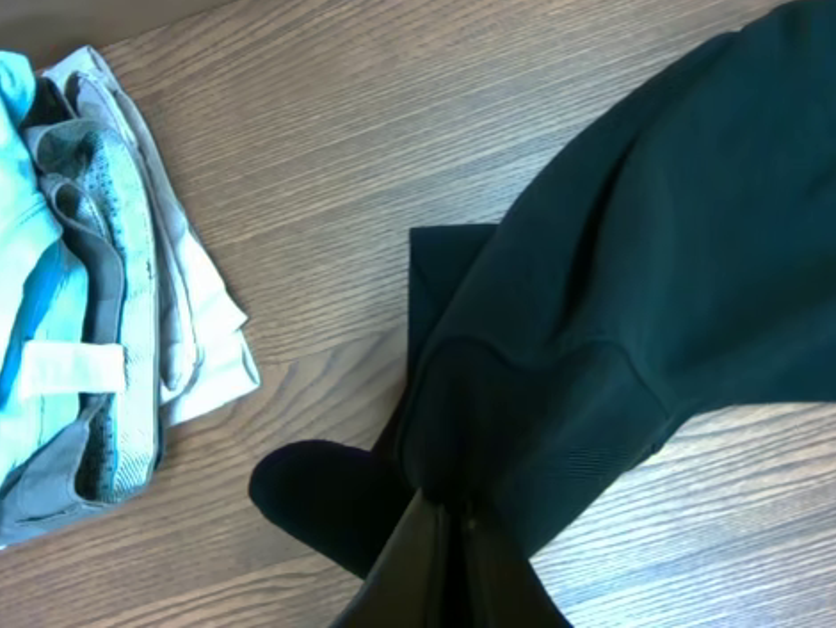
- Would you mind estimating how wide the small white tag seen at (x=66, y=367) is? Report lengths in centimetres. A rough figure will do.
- 3 centimetres or so.
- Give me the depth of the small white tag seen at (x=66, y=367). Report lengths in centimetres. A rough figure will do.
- Depth: 30 centimetres.
